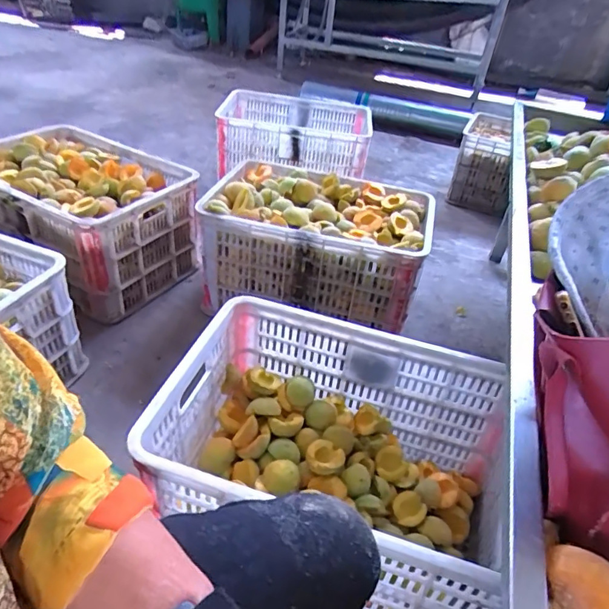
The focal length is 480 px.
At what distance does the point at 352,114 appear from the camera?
1.721 meters

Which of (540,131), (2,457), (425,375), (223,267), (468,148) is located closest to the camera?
(2,457)

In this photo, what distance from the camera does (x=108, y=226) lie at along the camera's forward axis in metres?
1.017

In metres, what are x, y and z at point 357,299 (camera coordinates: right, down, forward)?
(0.115, -0.011, 1.052)

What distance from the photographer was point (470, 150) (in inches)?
73.38

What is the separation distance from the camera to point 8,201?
1074mm

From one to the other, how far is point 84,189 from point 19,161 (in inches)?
7.65

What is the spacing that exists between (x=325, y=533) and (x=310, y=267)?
0.671 m

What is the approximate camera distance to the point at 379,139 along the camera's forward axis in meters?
2.248

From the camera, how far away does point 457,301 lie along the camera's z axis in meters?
1.380

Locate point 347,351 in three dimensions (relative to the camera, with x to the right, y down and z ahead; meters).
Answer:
(0.072, 0.079, 0.816)

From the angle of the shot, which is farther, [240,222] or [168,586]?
[240,222]

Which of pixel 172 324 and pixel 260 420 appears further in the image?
pixel 172 324

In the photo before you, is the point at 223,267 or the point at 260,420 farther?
the point at 223,267

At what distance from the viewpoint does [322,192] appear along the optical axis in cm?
122.3

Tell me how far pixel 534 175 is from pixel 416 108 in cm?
163.4

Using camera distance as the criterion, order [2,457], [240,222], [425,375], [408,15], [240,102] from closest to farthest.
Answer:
1. [2,457]
2. [425,375]
3. [240,222]
4. [240,102]
5. [408,15]

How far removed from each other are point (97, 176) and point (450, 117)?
1.760m

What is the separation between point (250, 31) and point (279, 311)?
2.283 m

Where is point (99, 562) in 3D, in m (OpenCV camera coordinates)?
(-0.117, 0.147, 0.276)

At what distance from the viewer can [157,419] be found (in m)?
0.640

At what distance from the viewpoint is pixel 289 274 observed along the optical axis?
1.074 meters
